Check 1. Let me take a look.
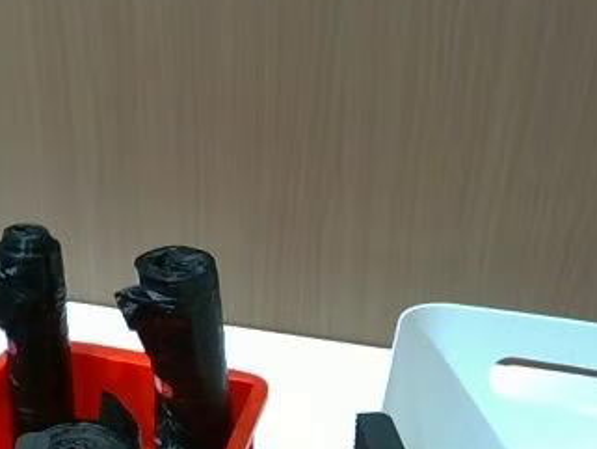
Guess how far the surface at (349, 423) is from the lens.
Around 0.546 meters
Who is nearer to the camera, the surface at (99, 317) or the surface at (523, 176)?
The surface at (523, 176)
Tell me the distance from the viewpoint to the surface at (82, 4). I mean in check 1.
Around 0.580 meters
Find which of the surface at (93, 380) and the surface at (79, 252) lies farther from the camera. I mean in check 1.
The surface at (79, 252)
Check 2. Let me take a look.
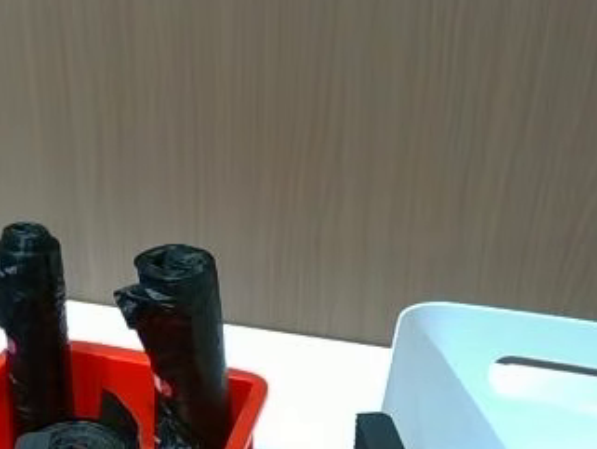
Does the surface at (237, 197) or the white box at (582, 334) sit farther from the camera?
The surface at (237, 197)
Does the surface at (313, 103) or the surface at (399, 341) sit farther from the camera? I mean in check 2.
The surface at (313, 103)
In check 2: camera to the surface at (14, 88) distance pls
Around 0.616 meters
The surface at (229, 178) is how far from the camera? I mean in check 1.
Around 0.613 meters
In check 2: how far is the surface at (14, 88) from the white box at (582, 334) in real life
Around 0.480 meters
